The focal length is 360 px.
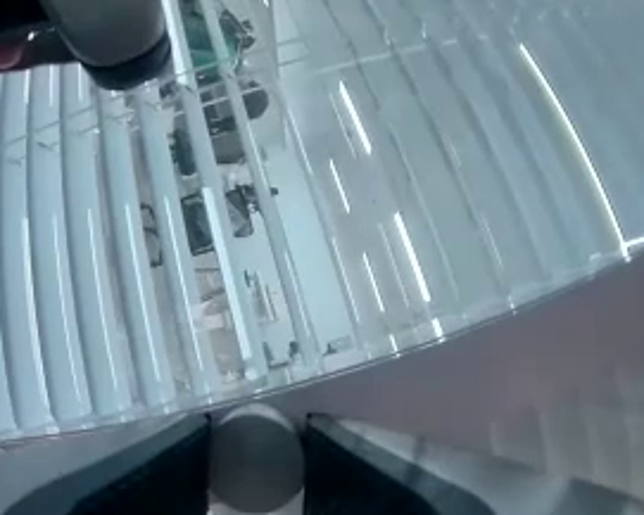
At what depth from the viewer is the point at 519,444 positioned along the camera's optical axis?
13.1 centimetres

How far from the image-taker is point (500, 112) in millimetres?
177

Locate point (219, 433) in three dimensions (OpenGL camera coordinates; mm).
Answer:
(-32, -58, -107)

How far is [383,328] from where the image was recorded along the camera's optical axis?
150 millimetres

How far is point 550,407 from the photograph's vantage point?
13.2cm

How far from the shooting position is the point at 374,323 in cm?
15.1

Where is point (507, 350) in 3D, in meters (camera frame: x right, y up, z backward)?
(0.069, -0.034, -0.129)

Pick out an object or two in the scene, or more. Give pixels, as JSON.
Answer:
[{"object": "clear tilt wand", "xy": [207, 162]}]

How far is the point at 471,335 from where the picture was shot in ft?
0.419

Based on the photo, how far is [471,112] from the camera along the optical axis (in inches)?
6.93

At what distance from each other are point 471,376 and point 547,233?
0.086 metres

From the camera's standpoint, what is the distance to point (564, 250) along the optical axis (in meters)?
0.164

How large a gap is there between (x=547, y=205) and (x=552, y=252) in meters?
0.024
